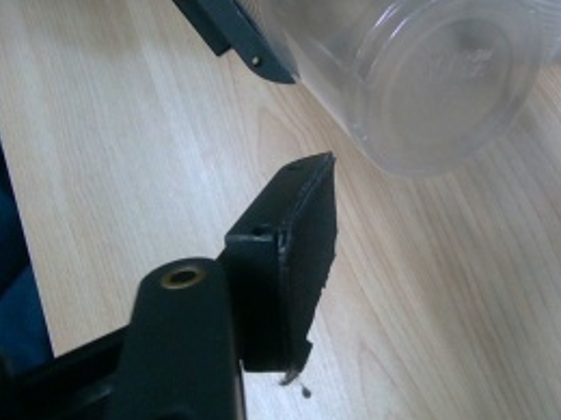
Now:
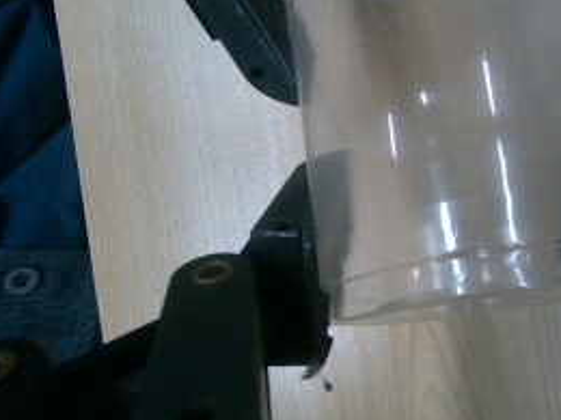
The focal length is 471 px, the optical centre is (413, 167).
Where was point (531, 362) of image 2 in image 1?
[470, 362]
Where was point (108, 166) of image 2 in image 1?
[67, 286]
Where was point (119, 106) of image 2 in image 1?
[71, 232]
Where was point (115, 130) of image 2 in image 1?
[70, 253]
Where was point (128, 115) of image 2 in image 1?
[80, 237]
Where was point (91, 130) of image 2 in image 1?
[49, 258]
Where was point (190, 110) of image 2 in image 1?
[134, 220]
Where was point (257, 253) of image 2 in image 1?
on the gripper
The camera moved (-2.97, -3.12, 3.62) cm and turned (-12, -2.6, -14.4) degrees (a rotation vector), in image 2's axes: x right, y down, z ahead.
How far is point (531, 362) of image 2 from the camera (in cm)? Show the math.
In image 1: (470, 362)
Lens distortion: small
Corrected for the turn = (470, 362) rotated by (12, 2.6, 14.4) degrees = (452, 266)
Disparity in y = 266 - 362 = -96 px
Pixels from centre = 266 - 167 = 99 px
Depth = (focal length * move down - pixels from centre * move ahead) / disparity = (471 * (-3.12) - 99 * 3.62) / (-96) = (-1469.52 - 358.38) / (-96) = -1827.9 / (-96) = 19.0 cm
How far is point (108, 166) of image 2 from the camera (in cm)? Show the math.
In image 1: (67, 286)
Lens distortion: small
Corrected for the turn = (67, 286) rotated by (12, 2.6, 14.4) degrees = (97, 101)
Disparity in y = 101 - 166 = -65 px
Pixels from centre = 101 - 167 = -66 px
Depth = (focal length * move down - pixels from centre * move ahead) / disparity = (471 * (-3.12) - (-66) * 3.62) / (-65) = (-1469.52 - (-238.92)) / (-65) = -1230.6 / (-65) = 18.9 cm
